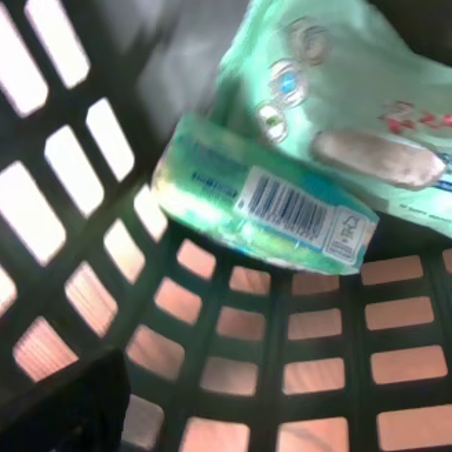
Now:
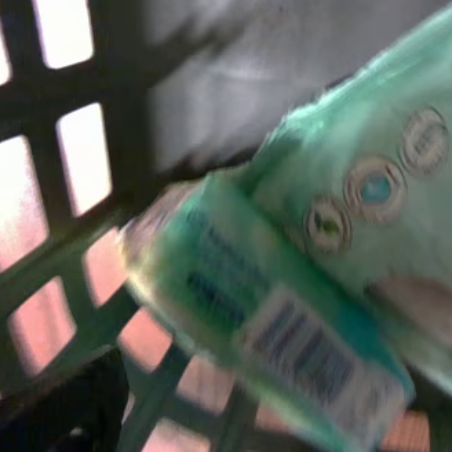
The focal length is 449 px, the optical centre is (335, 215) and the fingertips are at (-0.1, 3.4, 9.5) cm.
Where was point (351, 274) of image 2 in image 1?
[299, 147]
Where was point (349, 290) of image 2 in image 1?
[305, 162]
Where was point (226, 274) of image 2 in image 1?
[216, 167]
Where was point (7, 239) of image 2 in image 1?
[82, 196]
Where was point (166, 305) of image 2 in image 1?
[184, 197]
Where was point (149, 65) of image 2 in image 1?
[128, 67]
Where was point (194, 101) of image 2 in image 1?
[166, 81]
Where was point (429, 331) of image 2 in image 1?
[371, 175]
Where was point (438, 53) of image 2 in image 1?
out of view
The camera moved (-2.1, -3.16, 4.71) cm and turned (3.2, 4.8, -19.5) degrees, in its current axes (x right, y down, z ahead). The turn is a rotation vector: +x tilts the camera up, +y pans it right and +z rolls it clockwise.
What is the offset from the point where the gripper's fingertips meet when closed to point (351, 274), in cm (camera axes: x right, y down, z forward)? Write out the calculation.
Same point in image 1: (299, 147)
Lens distortion: small
Without the rotation = (299, 147) rotated by (-3.2, -4.8, 19.5) degrees = (283, 157)
Parallax in y = 157 − 274 = -117 px
Pixels from centre = 157 − 215 = -58 px
Depth = (focal length × move down − pixels from centre × move ahead) ÷ parallax = (449 × (-3.16) − (-58) × 4.71) ÷ (-117) = (-1418.84 − (-273.18)) ÷ (-117) = -1145.66 ÷ (-117) = 9.8 cm
Right of the camera = (x − centre x) × depth ÷ focal length = (351 − 335) × 9.8 ÷ 449 = 0.3 cm
Down from the camera = (y − centre y) × depth ÷ focal length = (274 − 215) × 9.8 ÷ 449 = 1.3 cm
From the fingertips = (right, down, depth) − fingertips = (0.3, 1.3, 9.8) − (-0.1, 3.4, 9.5) = (0.4, -2.1, 0.3) cm
Would the fingertips close on that exact spot? maybe
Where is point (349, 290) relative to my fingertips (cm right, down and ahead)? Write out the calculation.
Same point in image 1: (305, 162)
Lens distortion: small
Without the rotation = (305, 162) rotated by (-3.2, -4.8, 19.5) degrees = (283, 173)
Parallax in y = 173 − 290 = -117 px
Pixels from centre = 173 − 215 = -42 px
Depth = (focal length × move down − pixels from centre × move ahead) ÷ parallax = (449 × (-3.16) − (-42) × 4.71) ÷ (-117) = (-1418.84 − (-197.82)) ÷ (-117) = -1221.02 ÷ (-117) = 10.4 cm
Right of the camera = (x − centre x) × depth ÷ focal length = (349 − 335) × 10.4 ÷ 449 = 0.3 cm
Down from the camera = (y − centre y) × depth ÷ focal length = (290 − 215) × 10.4 ÷ 449 = 1.7 cm
From the fingertips = (right, down, depth) − fingertips = (0.3, 1.7, 10.4) − (-0.1, 3.4, 9.5) = (0.4, -1.7, 0.9) cm
Would the fingertips close on that exact spot? no
